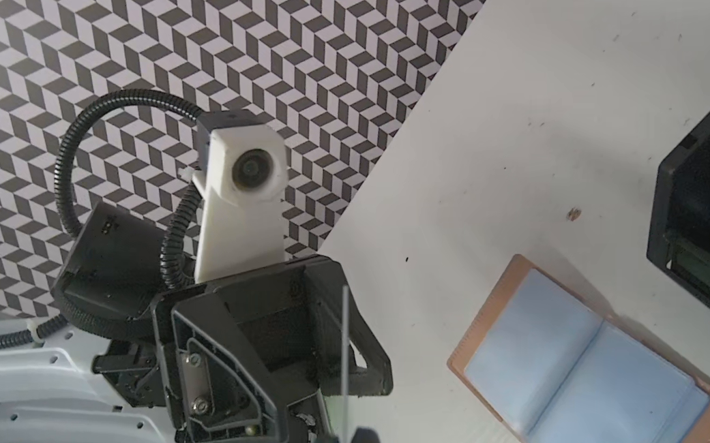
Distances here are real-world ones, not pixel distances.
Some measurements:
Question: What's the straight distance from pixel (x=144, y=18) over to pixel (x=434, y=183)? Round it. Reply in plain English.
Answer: Going straight from pixel (x=144, y=18) to pixel (x=434, y=183) covers 39 centimeters.

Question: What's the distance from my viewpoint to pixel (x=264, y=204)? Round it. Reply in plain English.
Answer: Relative to the camera, pixel (x=264, y=204) sits at a depth of 22 centimeters.

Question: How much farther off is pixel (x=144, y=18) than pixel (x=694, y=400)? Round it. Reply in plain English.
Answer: From the viewpoint, pixel (x=144, y=18) is farther than pixel (x=694, y=400) by approximately 25 centimeters.

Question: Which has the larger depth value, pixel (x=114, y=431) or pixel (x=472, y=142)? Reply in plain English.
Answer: Of pixel (x=114, y=431) and pixel (x=472, y=142), the one with the larger depth is pixel (x=472, y=142).

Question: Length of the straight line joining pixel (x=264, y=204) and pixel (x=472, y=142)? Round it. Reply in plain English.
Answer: The 3D distance between pixel (x=264, y=204) and pixel (x=472, y=142) comes to 32 centimeters.

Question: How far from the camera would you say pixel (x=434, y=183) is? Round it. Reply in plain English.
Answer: The distance between the lens and pixel (x=434, y=183) is 51 centimeters.

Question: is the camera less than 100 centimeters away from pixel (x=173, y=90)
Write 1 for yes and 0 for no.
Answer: 1

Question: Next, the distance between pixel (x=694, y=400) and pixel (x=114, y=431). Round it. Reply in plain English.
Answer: Pixel (x=694, y=400) and pixel (x=114, y=431) are 43 centimeters apart.

